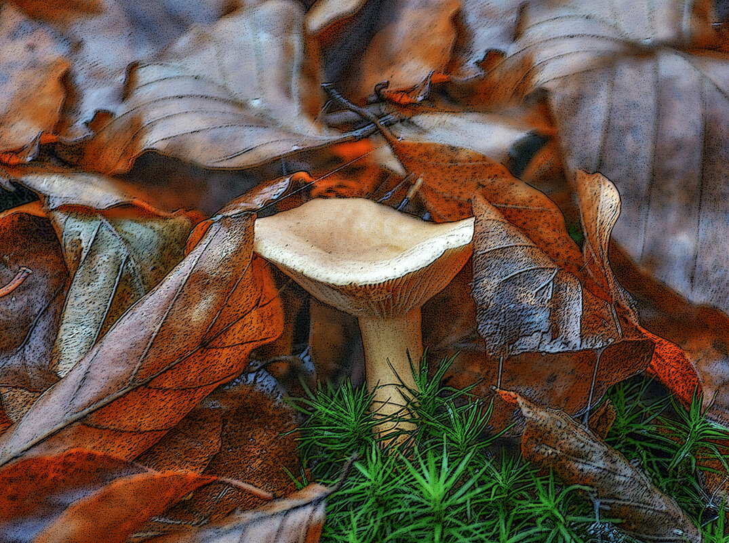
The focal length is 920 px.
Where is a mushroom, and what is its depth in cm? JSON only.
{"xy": [369, 277], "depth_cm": 19.5}
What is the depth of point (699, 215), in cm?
20.7
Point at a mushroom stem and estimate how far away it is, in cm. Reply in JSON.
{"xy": [391, 361], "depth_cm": 21.5}
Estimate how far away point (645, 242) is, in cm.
20.7
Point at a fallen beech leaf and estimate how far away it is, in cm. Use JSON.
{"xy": [525, 293], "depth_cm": 20.0}
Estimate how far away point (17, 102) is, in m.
0.245
